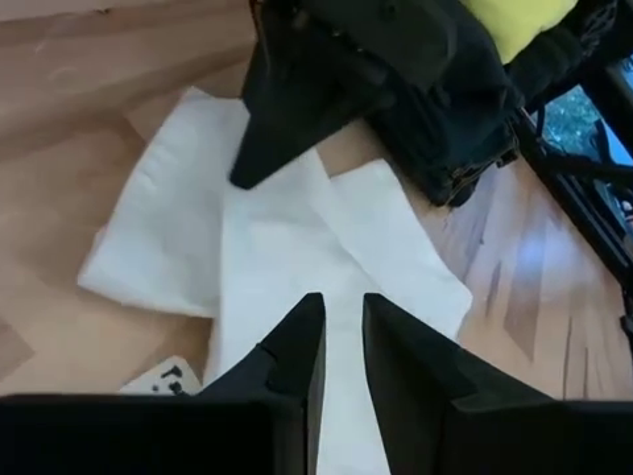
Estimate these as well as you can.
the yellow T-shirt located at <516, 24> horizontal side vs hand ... right
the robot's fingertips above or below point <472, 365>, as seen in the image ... above
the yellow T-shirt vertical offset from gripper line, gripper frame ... up 0.100m
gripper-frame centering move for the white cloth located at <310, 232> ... left 0.001m / down 0.021m
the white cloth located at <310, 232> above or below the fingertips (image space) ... above
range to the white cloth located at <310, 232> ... 0.239m
